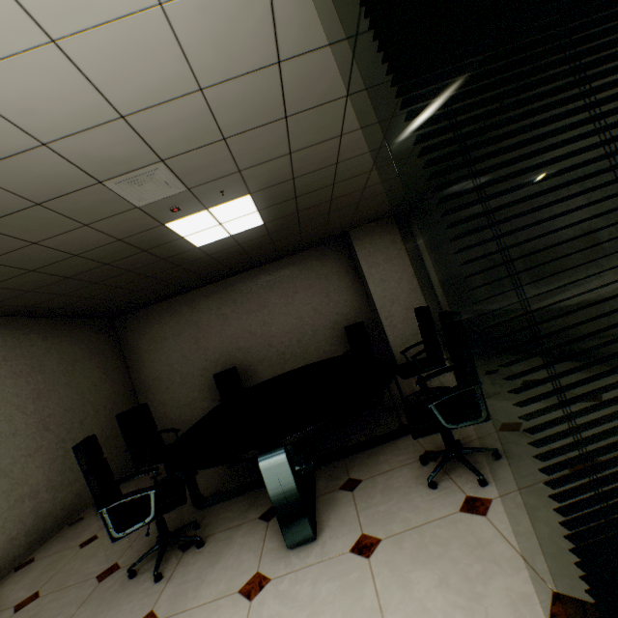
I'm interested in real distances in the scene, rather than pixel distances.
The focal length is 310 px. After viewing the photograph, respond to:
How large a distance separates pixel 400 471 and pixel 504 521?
0.95 meters

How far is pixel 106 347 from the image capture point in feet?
20.5

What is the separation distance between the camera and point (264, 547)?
7.56 ft

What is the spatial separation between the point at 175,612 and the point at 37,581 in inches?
83.9

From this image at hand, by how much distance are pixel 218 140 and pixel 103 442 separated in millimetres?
5452

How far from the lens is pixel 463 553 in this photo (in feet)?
5.48

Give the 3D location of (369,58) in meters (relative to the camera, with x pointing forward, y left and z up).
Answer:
(2.09, -0.41, 1.69)

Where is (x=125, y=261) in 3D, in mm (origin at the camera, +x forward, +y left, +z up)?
(3953, 2353, 611)

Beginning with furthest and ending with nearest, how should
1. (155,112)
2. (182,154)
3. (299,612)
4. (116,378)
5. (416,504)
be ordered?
(116,378), (182,154), (416,504), (155,112), (299,612)

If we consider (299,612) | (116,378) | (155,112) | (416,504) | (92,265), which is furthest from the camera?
(116,378)

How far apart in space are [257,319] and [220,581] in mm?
4911

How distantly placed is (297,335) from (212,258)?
2.52m

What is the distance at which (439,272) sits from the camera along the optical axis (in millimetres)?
6168

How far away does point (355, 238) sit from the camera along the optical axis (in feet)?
20.9

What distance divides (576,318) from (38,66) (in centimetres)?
478

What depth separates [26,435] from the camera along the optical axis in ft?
13.4

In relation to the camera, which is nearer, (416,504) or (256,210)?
(416,504)

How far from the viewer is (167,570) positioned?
244 centimetres

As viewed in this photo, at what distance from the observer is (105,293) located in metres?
4.89

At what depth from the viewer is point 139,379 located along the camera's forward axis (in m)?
6.67

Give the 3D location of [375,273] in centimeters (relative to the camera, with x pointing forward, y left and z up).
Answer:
(633, -135, 72)

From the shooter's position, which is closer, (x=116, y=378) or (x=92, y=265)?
(x=92, y=265)
